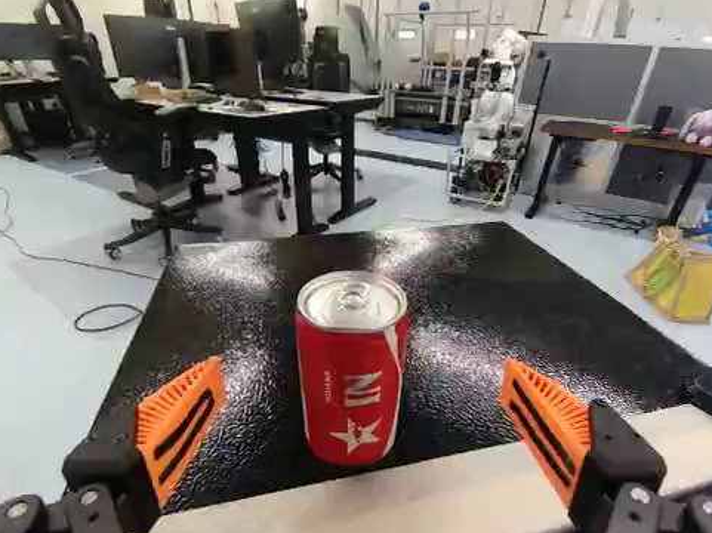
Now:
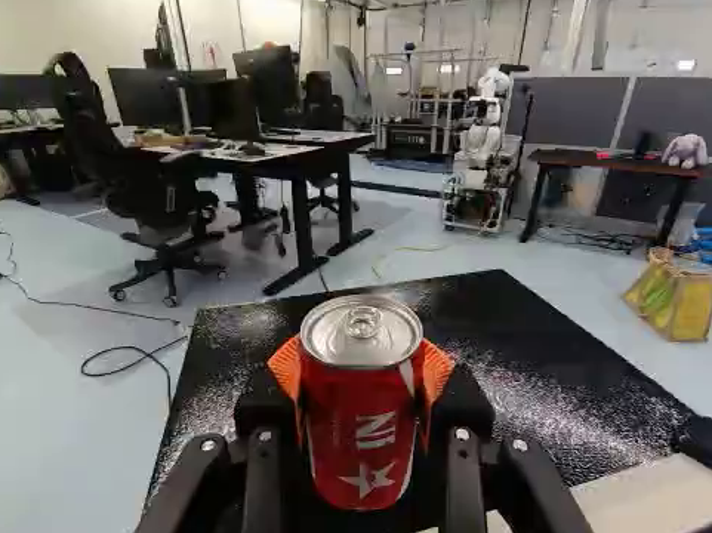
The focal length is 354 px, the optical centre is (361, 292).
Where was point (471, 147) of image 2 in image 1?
[482, 115]
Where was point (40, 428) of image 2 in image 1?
[33, 380]
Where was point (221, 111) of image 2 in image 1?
[221, 65]
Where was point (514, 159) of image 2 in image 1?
[526, 130]
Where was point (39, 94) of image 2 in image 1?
[34, 44]
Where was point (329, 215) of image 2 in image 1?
[331, 183]
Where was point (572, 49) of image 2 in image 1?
[594, 16]
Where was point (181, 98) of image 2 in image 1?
[180, 49]
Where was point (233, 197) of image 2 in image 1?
[233, 160]
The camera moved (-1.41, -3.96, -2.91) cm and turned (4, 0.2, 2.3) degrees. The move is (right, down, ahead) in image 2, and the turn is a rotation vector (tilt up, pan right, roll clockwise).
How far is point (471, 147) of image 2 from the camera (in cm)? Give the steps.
Same point in image 1: (482, 115)
Lens distortion: small
Corrected for the turn = (482, 115) rotated by (-4, -0.2, -2.3) degrees = (470, 141)
Parallax in y = 141 - 147 = -6 px, too small to triangulate
Depth ≈ 274.9 cm
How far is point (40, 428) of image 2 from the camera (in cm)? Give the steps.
Same point in image 1: (33, 380)
Lens distortion: small
Corrected for the turn = (33, 380) rotated by (-4, -0.2, -2.3) degrees = (28, 421)
Parallax in x = 28 - 40 = -12 px
Pixels from centre = 28 - 361 = -333 px
Depth = (focal length × move right - pixels from centre × move ahead) / parallax = (354 × (-1.41) - (-333) × (-2.91)) / (-12) = (-499.14 - 969.03) / (-12) = -1468.17 / (-12) = 122.3 cm
